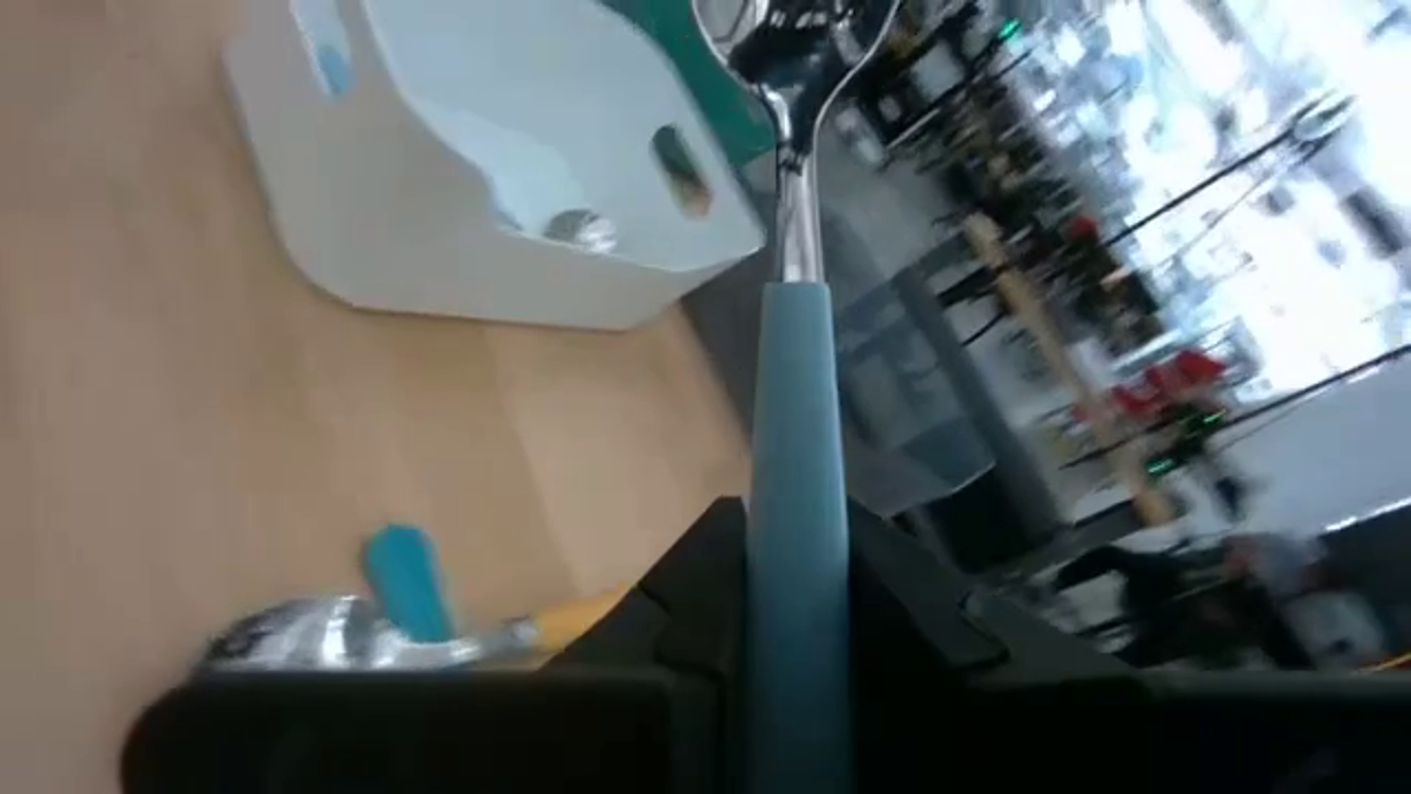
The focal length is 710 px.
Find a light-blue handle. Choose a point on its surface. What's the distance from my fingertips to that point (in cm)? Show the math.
Where the fingertips would meet: pixel (779, 520), depth ≈ 10.9 cm
Light-blue handle: pixel (796, 548), depth ≈ 8.4 cm
Forward = object depth − fingertip depth = 8.4 − 10.9 = -2.5 cm
Right of the fingertips ≈ 0.0 cm
Down from the fingertips ≈ -0.1 cm
Distance = √(forward² + right² + down²) = √((-2.5)² + 0.0² + (-0.1)²) = 2.5 cm
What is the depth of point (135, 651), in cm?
15.1
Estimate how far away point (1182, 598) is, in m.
2.69
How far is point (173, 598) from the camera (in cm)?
16.0
